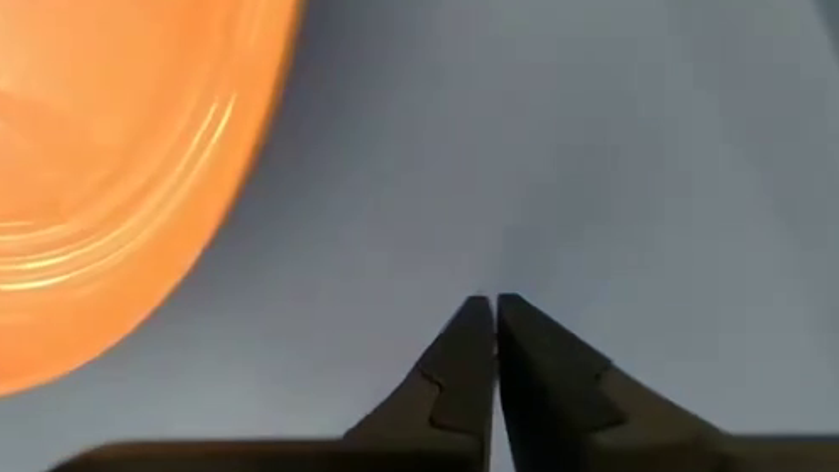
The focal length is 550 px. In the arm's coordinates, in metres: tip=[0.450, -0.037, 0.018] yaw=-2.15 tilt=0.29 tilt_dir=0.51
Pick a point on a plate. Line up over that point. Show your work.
Plate: pixel (60, 129)
Spot straight below the gripper: (516, 288)
Offset right in the picture ~ -0.117 m
Offset up in the picture ~ 0.037 m
Picture right, in the arm's axes = (cos(yaw), sin(yaw)) = (cos(-2.15), sin(-2.15)) = (-0.547, -0.837)
Picture up, in the arm's axes = (-sin(yaw), cos(yaw)) = (0.837, -0.547)
Move = offset right * picture right + offset up * picture up = -0.117 * (-0.547, -0.837) + 0.037 * (0.837, -0.547) = (0.095, 0.078) m
Goal = tip + move = (0.450, -0.037) + (0.095, 0.078) = (0.545, 0.041) m
Distance to move = sqrt(0.095**2 + 0.078**2) = 0.123 m
Lined up already (within 0.02 m)? 0.123 >= 0.02, so no
